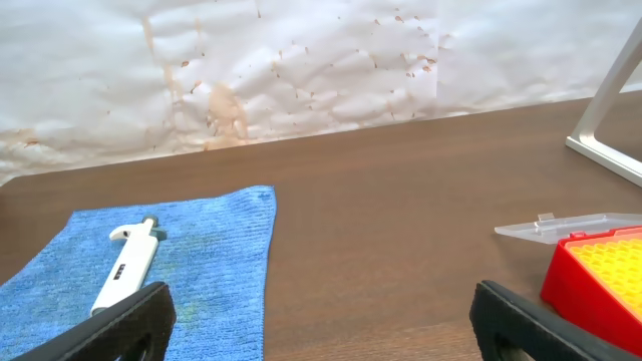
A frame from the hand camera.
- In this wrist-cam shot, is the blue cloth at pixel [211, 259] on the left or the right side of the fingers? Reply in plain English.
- left
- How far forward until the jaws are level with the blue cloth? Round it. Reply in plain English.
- Something like 0.20 m.
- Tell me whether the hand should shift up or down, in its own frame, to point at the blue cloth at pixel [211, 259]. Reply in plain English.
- Shift down.
